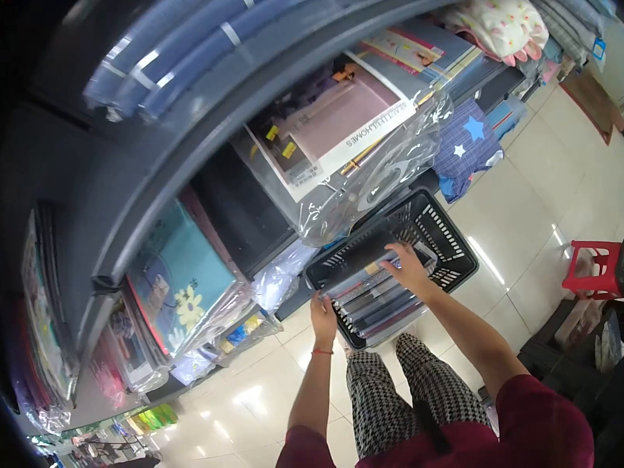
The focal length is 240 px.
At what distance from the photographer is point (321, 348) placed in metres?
0.472

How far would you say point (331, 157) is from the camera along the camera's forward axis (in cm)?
29.6

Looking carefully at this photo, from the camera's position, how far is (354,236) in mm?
721

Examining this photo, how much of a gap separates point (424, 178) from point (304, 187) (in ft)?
2.866

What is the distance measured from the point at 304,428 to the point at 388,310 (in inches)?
15.65

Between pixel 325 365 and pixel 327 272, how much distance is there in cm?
35.0

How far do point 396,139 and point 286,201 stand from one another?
0.176m

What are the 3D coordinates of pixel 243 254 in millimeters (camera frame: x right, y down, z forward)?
(-151, 46, 512)

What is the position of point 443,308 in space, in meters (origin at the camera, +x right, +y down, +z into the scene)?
(0.246, 0.143, 0.385)

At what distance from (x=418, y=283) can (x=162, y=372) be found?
0.689m

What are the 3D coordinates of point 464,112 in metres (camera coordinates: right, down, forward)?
(0.455, -0.369, 0.541)

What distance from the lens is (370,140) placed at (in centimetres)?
28.4

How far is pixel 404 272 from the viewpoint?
0.476 m

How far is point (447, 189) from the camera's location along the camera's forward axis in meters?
0.662

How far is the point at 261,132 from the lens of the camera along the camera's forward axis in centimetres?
33.0

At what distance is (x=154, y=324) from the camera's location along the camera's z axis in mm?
436

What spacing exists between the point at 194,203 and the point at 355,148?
42.4cm

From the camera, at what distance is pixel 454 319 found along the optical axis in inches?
14.09
